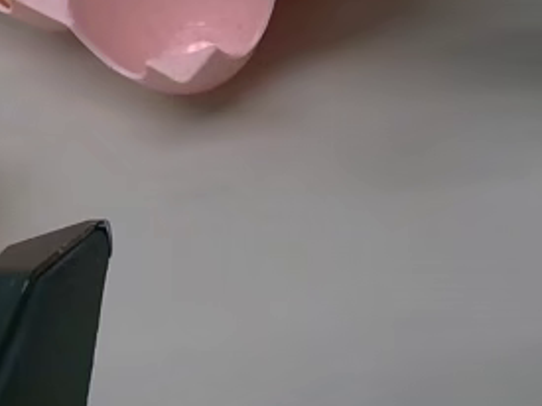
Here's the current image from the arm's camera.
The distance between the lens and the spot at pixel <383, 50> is 21.1 centimetres.
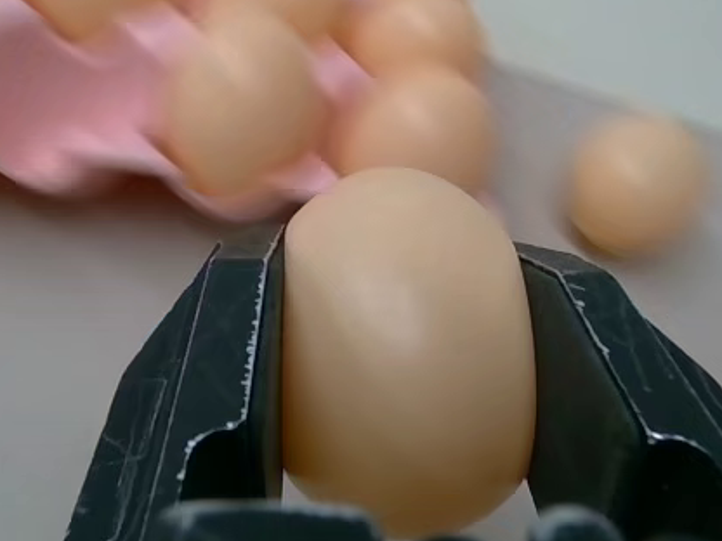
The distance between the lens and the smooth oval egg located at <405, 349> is 7.5 centimetres.
